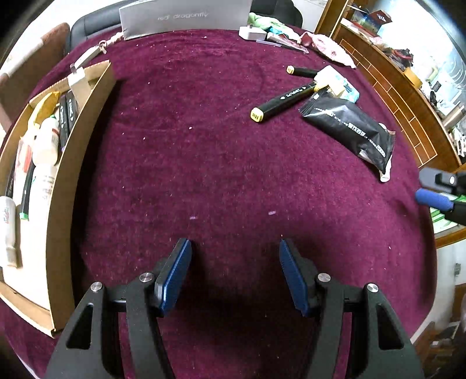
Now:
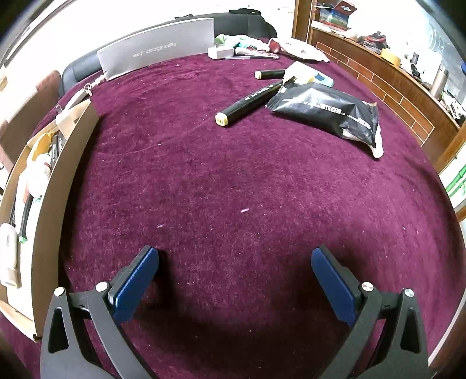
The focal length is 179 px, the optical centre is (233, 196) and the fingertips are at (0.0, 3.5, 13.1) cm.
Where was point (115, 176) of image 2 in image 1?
[139, 155]
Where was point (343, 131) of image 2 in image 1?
[360, 151]
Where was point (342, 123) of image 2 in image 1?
[361, 144]
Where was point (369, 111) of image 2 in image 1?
[387, 139]
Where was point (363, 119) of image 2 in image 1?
[381, 147]
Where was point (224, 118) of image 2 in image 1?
[261, 114]
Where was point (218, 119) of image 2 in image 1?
[253, 114]
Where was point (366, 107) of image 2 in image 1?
[385, 134]
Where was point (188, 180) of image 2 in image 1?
[222, 174]
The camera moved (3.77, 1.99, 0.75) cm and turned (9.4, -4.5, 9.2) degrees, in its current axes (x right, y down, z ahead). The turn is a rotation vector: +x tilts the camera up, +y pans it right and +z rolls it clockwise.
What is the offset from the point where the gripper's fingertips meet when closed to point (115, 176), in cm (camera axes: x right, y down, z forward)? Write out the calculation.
Match in image 1: (139, 155)
Lens distortion: too large to triangulate
Estimated depth: about 14.5 cm
Right of the camera: about -11.5 cm
Down from the camera: about -1.9 cm
From the fingertips = (right, down, depth) - fingertips = (-11.5, -1.9, 14.5) - (0.0, 3.5, 13.1) = (-11.5, -5.4, 1.4) cm
Between the fingers? no
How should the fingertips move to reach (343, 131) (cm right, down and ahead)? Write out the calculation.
Match in image 1: (360, 151)
Lens distortion: too large to triangulate
Estimated depth: about 15.9 cm
Right of the camera: about 12.0 cm
Down from the camera: about -7.2 cm
From the fingertips = (right, down, depth) - fingertips = (12.0, -7.2, 15.9) - (0.0, 3.5, 13.1) = (12.0, -10.7, 2.8) cm
Between the fingers? no
